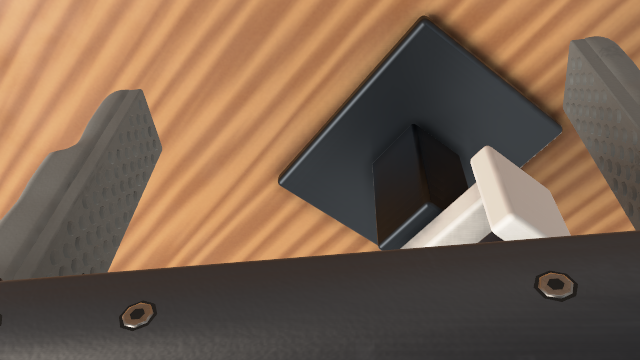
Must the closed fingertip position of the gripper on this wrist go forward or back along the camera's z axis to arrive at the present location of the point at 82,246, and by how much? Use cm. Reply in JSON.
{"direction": "back", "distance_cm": 4.0}

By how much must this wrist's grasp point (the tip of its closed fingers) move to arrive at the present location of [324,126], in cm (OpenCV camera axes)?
(-0.5, -1.5, 25.4)

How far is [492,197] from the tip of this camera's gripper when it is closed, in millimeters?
143

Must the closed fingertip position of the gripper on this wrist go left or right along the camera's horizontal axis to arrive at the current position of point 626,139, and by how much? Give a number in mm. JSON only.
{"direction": "right", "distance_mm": 53}

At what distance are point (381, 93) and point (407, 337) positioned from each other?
13.31 inches

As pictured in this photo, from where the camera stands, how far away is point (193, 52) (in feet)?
1.296

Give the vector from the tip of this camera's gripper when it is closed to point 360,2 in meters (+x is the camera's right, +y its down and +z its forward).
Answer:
(0.016, -0.088, 0.210)

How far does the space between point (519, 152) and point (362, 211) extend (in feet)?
0.394

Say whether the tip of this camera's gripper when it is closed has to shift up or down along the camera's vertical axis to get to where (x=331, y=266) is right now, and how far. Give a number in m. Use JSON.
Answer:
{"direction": "down", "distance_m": 0.033}

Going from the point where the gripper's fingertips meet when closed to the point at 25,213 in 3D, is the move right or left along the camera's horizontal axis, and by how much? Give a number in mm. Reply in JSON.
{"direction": "left", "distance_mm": 67}

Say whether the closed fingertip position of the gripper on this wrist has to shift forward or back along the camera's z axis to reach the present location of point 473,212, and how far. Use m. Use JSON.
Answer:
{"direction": "forward", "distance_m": 0.153}

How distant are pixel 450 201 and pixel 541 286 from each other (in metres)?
0.288

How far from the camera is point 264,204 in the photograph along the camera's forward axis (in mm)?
467

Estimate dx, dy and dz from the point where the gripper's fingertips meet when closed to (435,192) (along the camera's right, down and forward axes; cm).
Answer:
(5.8, 2.9, 18.6)

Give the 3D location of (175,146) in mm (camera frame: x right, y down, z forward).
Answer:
(-105, -24, 438)

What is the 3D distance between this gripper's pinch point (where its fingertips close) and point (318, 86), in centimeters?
24.8

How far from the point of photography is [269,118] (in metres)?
0.422

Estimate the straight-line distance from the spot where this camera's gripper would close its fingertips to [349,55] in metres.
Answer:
0.238

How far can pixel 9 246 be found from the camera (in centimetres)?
11.1

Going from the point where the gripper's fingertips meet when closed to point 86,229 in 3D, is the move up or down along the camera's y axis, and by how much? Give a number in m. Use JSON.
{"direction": "down", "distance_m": 0.032}
